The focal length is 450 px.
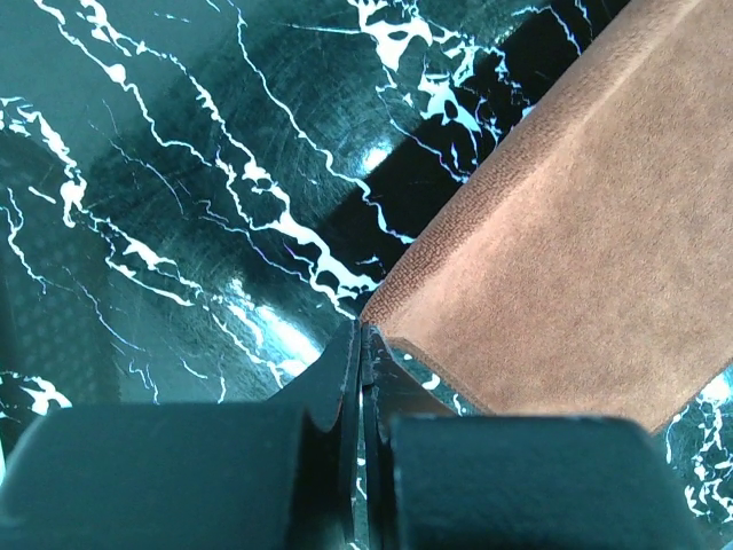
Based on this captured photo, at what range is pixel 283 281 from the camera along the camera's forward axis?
0.754 feet

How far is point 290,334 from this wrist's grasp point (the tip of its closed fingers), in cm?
9.8

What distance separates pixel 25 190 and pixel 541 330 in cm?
27.0

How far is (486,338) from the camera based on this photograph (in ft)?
0.829

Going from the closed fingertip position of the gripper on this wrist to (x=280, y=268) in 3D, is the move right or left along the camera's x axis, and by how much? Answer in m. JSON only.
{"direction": "left", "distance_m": 0.043}

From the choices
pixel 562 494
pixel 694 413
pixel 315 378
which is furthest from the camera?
pixel 694 413

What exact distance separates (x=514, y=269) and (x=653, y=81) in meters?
0.122

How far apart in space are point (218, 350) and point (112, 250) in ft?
0.229

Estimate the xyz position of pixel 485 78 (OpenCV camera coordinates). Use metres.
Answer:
(0.059, -0.101, 0.223)

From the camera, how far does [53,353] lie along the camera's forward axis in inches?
8.50

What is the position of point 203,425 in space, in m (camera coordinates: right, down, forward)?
(-0.014, 0.013, 0.039)

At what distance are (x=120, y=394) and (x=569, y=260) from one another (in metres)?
0.252

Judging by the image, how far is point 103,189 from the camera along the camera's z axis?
0.202 metres

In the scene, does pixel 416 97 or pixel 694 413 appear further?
pixel 694 413

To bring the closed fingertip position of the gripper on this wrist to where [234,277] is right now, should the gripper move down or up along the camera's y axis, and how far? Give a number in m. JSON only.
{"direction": "up", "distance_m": 0.020}

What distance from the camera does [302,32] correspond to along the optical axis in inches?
7.92

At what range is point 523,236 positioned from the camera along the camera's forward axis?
0.785 ft

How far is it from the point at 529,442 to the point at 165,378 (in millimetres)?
234

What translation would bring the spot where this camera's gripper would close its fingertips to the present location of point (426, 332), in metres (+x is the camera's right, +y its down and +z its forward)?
(0.033, 0.010, 0.092)

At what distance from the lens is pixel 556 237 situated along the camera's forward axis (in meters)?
0.245

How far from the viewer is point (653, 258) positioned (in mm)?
265

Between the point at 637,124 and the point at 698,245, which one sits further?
the point at 698,245

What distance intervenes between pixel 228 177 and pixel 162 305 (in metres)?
0.072

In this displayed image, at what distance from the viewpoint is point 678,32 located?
22.9 cm

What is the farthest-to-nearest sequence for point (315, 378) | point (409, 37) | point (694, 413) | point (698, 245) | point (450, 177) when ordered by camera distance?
point (694, 413) > point (698, 245) > point (450, 177) > point (409, 37) > point (315, 378)

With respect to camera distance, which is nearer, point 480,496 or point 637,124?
point 480,496

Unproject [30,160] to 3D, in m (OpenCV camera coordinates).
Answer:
(-0.147, -0.052, 0.193)
